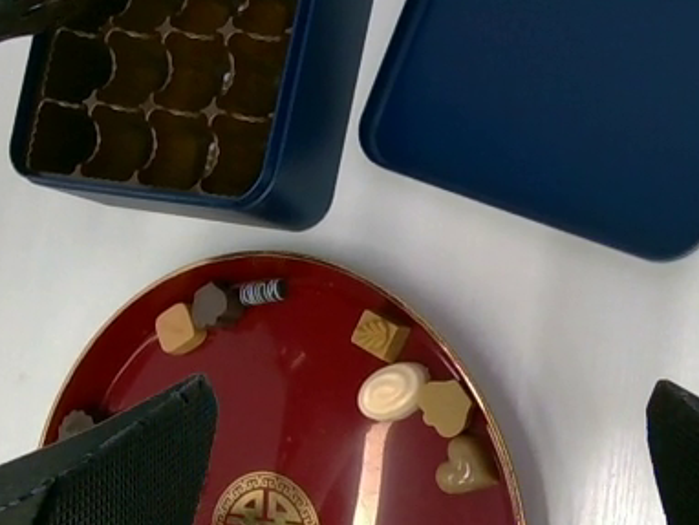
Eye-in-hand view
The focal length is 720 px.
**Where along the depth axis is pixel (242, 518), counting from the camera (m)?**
0.389 m

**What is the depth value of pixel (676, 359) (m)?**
0.299 m

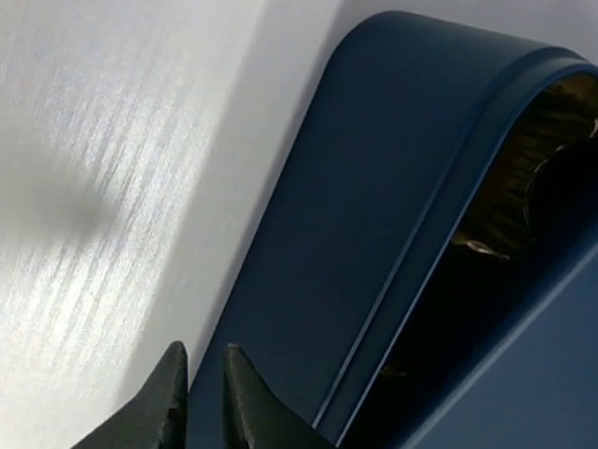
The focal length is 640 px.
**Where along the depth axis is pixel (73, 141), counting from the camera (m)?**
0.148 m

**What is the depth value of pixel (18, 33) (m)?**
0.132 m

